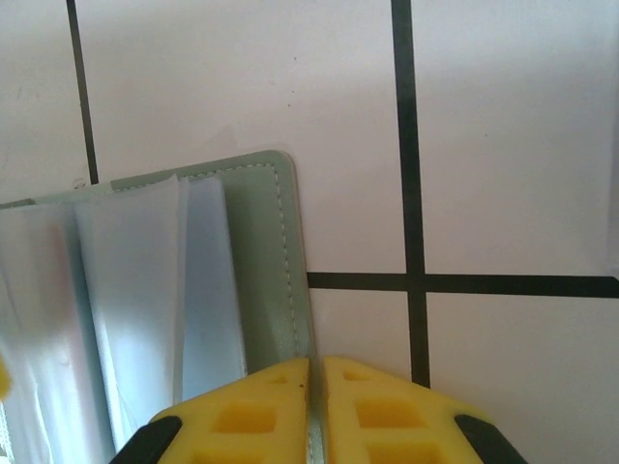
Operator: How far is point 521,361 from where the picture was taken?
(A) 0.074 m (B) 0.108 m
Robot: A
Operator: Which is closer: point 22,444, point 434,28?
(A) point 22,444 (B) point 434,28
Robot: B
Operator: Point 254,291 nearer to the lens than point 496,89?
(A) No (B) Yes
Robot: A
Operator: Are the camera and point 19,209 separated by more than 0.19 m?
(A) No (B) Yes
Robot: A
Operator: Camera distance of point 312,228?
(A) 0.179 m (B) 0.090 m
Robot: B
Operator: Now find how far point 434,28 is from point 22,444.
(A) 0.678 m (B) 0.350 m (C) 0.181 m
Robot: C
